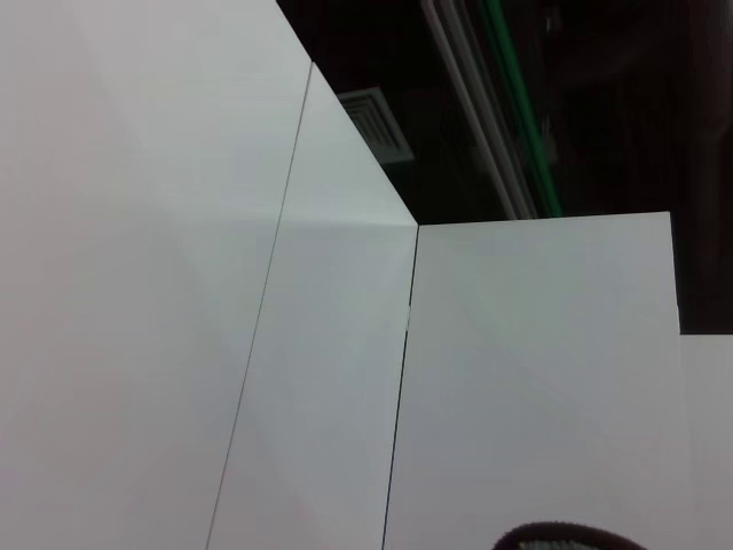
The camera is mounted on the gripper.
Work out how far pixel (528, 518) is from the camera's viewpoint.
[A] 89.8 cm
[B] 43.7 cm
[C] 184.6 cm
A
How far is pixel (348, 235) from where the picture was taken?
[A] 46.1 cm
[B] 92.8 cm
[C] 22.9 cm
B
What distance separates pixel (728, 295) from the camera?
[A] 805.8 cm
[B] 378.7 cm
B
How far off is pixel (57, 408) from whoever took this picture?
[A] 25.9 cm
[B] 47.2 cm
B
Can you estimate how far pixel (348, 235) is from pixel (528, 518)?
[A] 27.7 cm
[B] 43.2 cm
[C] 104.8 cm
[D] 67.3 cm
B
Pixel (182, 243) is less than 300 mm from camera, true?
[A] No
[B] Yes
A
